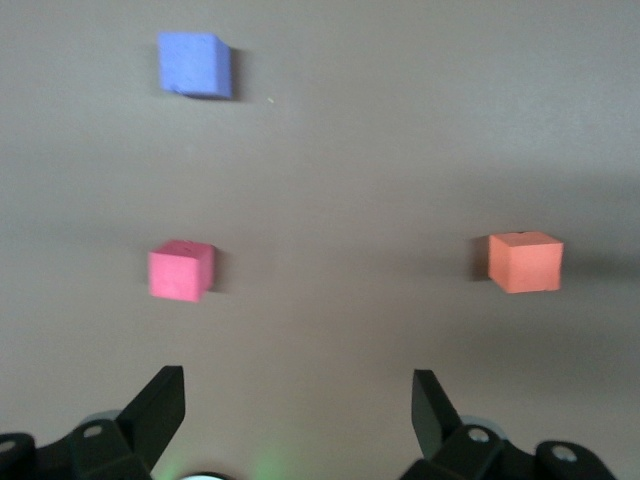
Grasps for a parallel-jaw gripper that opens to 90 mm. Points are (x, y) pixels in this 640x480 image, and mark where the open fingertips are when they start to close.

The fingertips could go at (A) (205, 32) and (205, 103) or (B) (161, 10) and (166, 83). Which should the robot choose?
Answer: A

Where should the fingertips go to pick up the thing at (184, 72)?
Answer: [[195, 102], [208, 33]]

